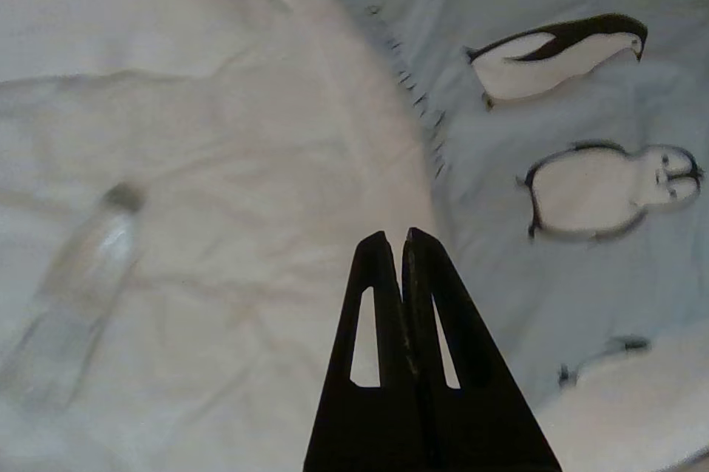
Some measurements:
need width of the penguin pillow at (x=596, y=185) around 0.067 m
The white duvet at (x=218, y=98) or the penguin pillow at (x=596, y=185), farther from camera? the white duvet
